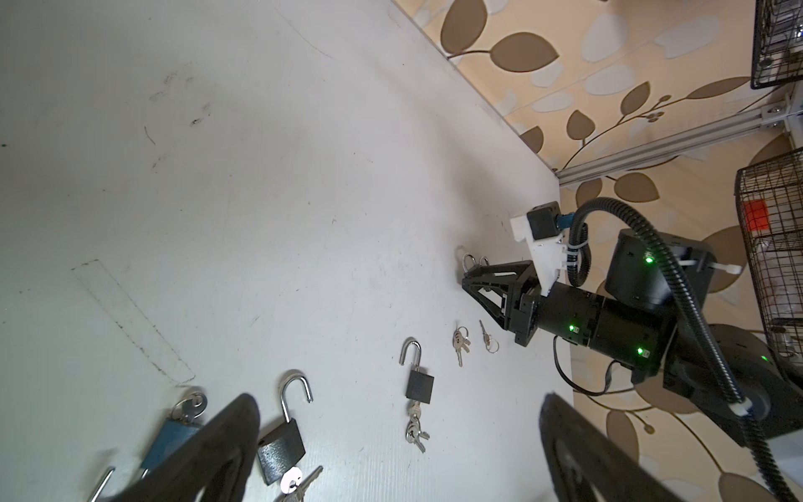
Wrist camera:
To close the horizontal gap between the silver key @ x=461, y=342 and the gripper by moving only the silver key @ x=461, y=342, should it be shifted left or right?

left

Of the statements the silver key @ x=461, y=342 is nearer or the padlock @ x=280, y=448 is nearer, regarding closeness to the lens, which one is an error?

the silver key is nearer

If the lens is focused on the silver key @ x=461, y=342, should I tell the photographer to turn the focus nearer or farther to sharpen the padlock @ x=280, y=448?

nearer

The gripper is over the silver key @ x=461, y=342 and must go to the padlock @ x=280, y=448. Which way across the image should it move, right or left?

left

